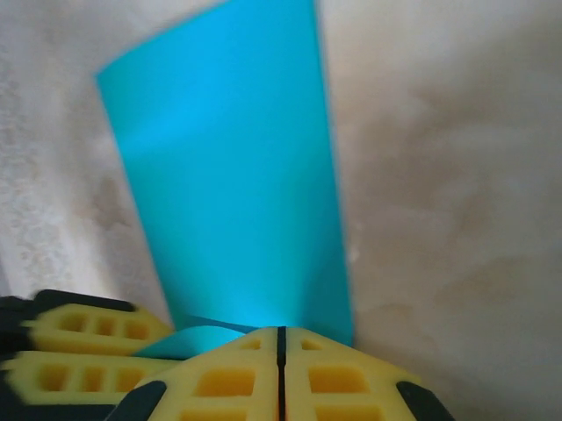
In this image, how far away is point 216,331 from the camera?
13.1cm

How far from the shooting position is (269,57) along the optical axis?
83mm

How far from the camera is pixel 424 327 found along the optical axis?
2.88 inches

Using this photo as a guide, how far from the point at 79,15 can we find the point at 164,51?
7.1 centimetres

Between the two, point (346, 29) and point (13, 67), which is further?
point (13, 67)

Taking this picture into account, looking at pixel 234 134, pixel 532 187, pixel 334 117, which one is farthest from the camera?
pixel 234 134

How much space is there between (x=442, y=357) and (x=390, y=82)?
57 millimetres

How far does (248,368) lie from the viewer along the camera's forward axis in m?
0.069

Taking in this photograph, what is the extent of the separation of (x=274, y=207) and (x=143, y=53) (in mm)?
77

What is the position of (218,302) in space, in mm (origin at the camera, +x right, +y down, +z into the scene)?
(-23, 32, 127)

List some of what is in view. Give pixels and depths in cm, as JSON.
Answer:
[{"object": "paper", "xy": [228, 174], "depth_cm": 10.4}]

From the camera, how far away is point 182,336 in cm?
13.9

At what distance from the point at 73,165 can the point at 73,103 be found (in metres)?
0.039

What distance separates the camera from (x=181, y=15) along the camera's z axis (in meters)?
0.102

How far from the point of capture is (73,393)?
108mm

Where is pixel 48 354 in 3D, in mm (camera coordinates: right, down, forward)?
(-80, 48, 117)

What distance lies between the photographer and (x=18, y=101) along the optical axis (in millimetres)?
251
